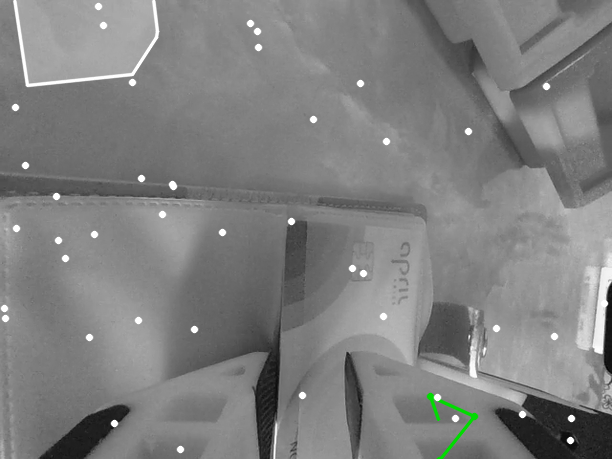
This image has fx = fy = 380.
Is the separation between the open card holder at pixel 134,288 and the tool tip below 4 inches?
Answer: yes
